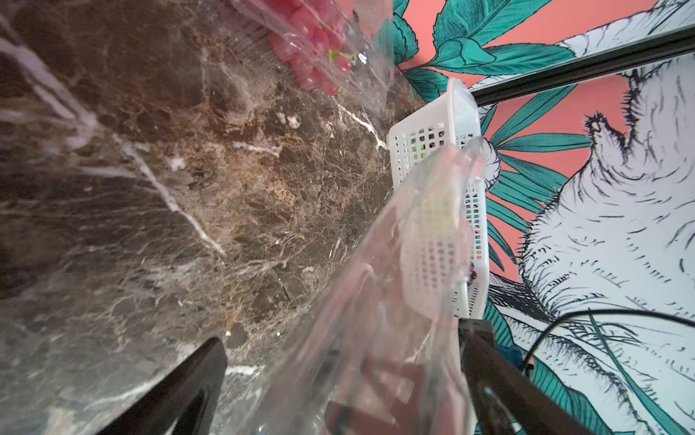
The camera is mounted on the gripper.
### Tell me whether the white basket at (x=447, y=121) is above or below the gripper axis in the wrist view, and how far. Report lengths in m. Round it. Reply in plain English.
The vertical component of the white basket at (x=447, y=121)'s offset from the gripper axis, in the wrist image, is 0.04 m up.

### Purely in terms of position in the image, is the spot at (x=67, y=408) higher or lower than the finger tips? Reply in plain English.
The spot at (x=67, y=408) is lower in the image.

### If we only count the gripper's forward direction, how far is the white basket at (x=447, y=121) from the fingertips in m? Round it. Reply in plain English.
The approach depth from the fingertips to the white basket at (x=447, y=121) is about 0.25 m.

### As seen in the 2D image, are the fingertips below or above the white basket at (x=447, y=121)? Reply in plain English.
The fingertips appear below the white basket at (x=447, y=121) in the 2D image.

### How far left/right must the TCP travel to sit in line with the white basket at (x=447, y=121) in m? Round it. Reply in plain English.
Compared with the fingertips, the white basket at (x=447, y=121) sits off to the side by 0.13 m to the right.

